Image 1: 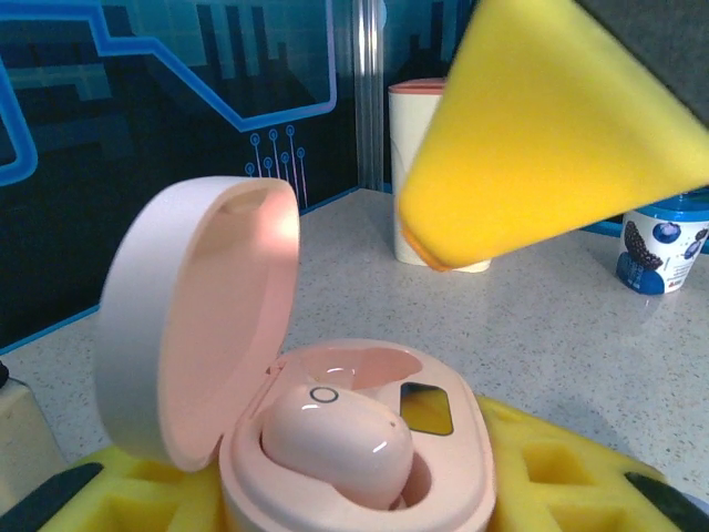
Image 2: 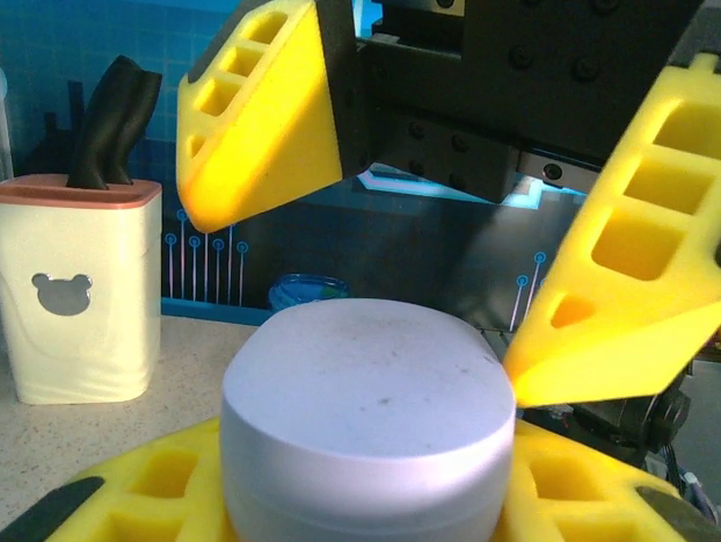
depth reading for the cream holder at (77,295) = 40 cm
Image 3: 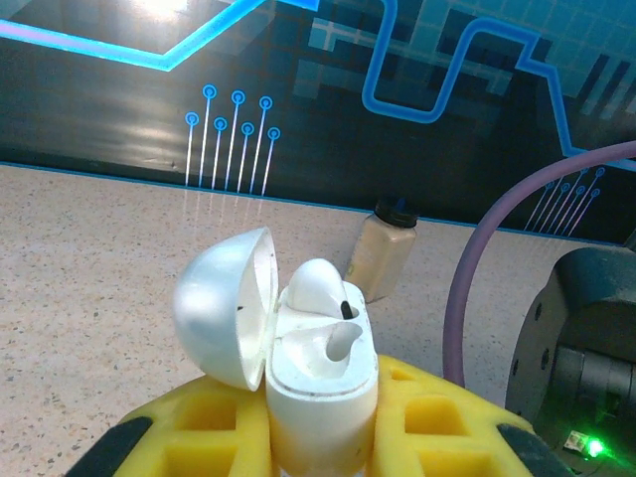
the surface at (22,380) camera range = 25 cm
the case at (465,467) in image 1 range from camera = 6 cm
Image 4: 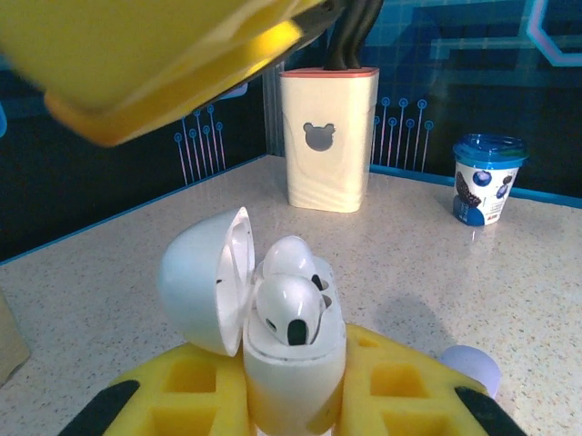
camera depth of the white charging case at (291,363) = 6 cm
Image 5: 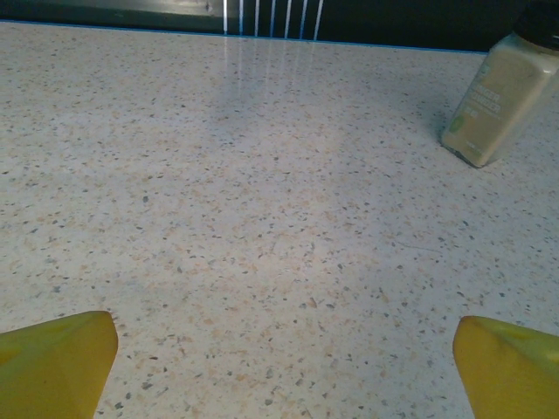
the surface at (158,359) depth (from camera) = 15 cm
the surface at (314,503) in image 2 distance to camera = 5 cm
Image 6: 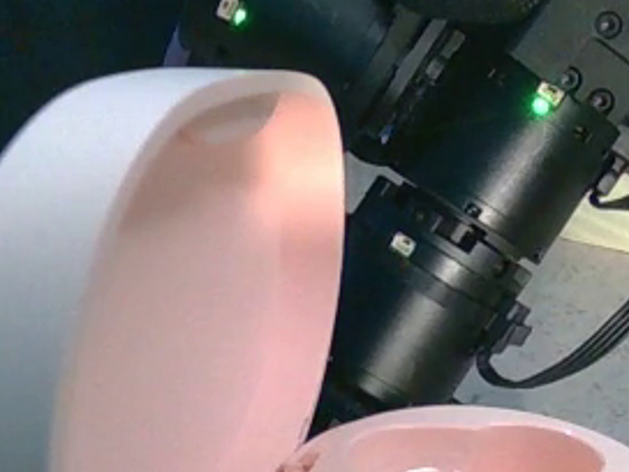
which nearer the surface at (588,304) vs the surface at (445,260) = The surface at (445,260)
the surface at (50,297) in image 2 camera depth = 39 cm
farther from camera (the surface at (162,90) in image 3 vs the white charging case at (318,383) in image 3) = The surface at (162,90) in image 3
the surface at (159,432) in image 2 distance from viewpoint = 41 cm
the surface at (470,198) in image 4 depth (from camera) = 48 cm
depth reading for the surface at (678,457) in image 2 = 47 cm
